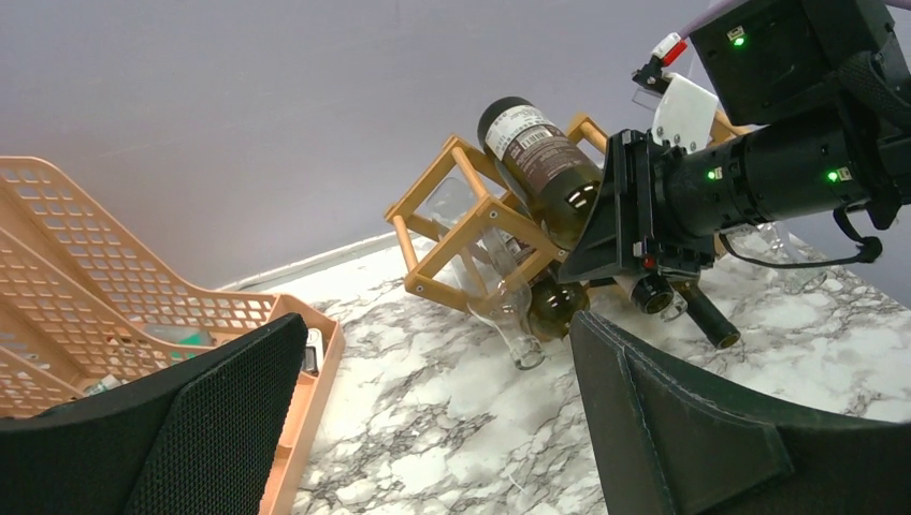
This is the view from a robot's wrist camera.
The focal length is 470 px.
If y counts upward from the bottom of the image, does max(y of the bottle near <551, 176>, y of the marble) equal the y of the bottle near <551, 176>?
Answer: yes
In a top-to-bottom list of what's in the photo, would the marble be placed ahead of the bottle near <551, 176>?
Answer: no
